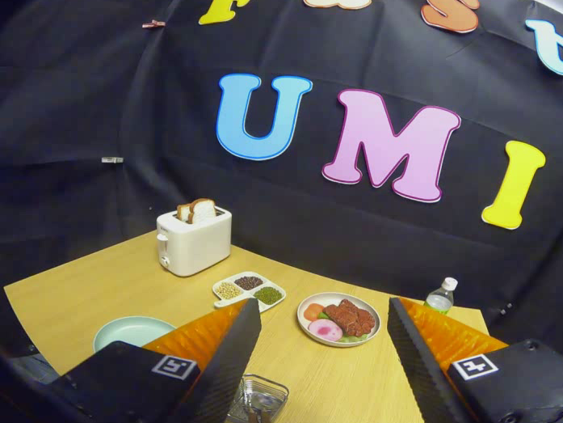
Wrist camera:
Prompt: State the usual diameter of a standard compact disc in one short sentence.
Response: A standard compact disc is 12 centimetres across.

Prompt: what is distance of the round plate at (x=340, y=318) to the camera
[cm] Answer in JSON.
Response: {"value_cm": 53.8}

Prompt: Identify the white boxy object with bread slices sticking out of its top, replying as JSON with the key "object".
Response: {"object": "toaster"}

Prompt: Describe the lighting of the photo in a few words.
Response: Bright, fairly even indoor light

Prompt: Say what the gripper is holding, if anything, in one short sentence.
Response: The gripper's jaws are open and it isn't holding anything.

